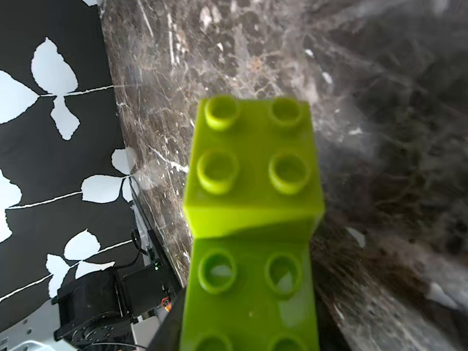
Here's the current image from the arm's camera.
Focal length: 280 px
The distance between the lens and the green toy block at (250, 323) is 6.3 cm.
